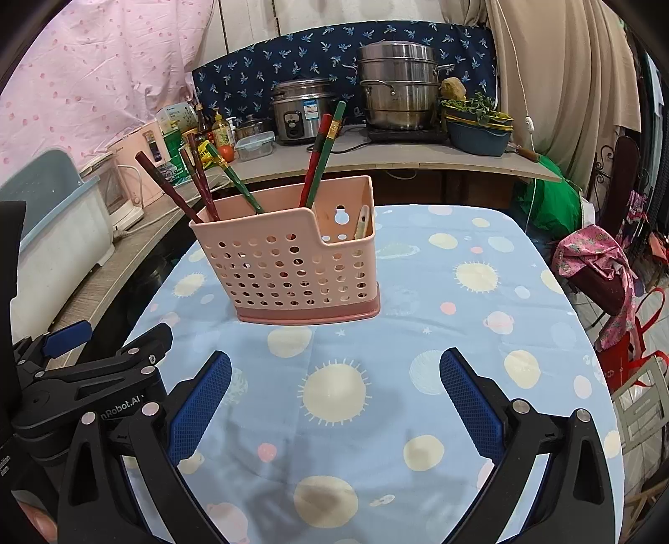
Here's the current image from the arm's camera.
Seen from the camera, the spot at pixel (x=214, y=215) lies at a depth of 0.27m.
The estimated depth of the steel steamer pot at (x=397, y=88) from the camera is 0.62m.
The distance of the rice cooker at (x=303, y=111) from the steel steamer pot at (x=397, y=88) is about 0.34m.
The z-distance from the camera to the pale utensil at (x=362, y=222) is 0.27m.
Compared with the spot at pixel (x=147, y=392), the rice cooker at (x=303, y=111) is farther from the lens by 0.69m.
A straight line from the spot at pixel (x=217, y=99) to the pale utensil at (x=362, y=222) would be 1.26m long.
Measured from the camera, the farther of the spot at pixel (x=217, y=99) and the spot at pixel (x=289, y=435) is the spot at pixel (x=217, y=99).
